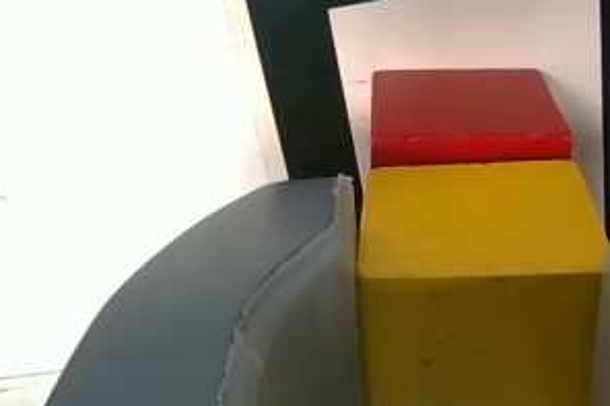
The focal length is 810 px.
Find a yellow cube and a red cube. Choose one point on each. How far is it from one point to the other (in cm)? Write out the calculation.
Yellow cube: pixel (522, 324), depth ≈ 11.6 cm
Red cube: pixel (433, 116), depth ≈ 16.3 cm
Difference in the image plane ≈ 3.9 cm
Depth difference = 16.3 − 11.6 = 4.7 cm
Total distance = √(difference in the image plane² + depth difference²) = √(3.9² + 4.7²) = 6.1 cm
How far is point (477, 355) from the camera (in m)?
0.12
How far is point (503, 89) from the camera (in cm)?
17.8
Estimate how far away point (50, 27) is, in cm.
18.8
